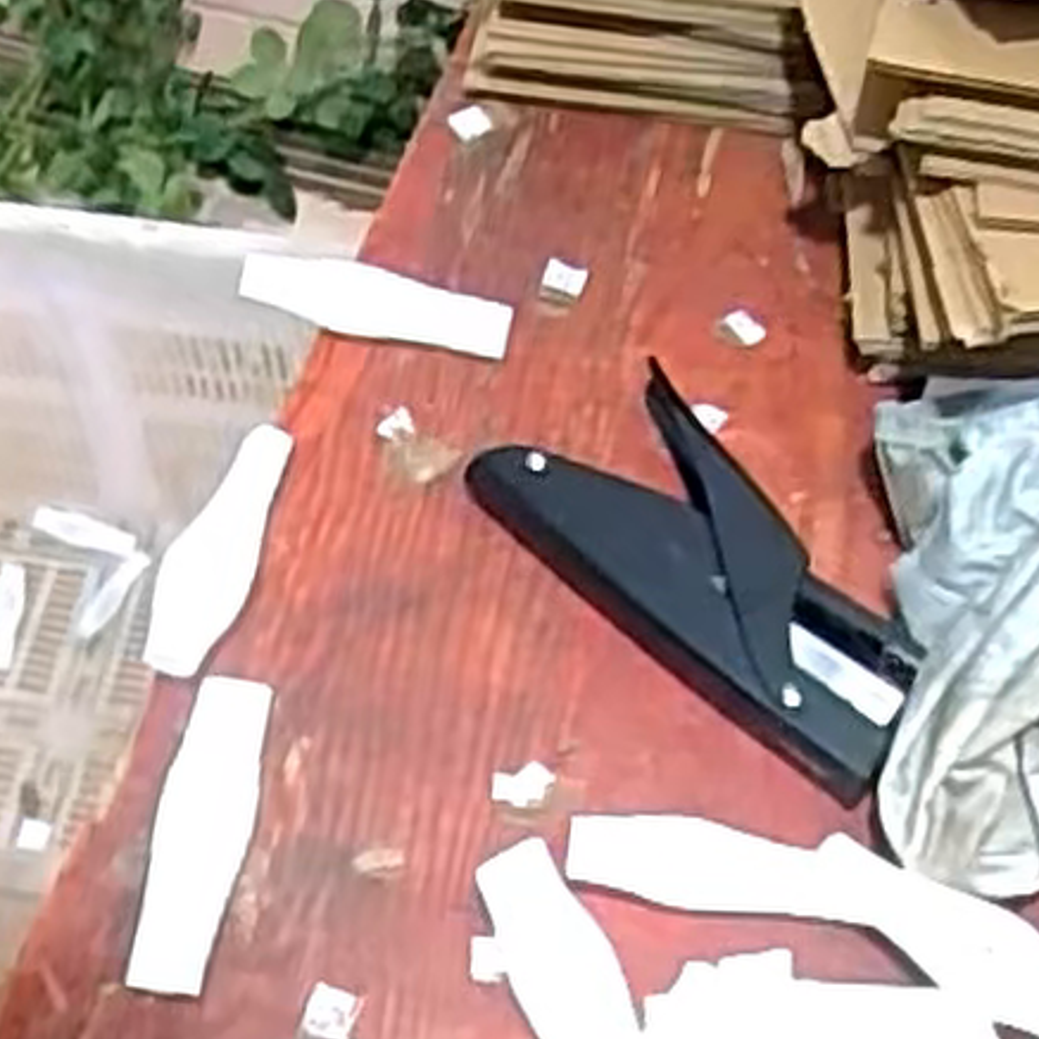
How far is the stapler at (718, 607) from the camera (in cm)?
51.8
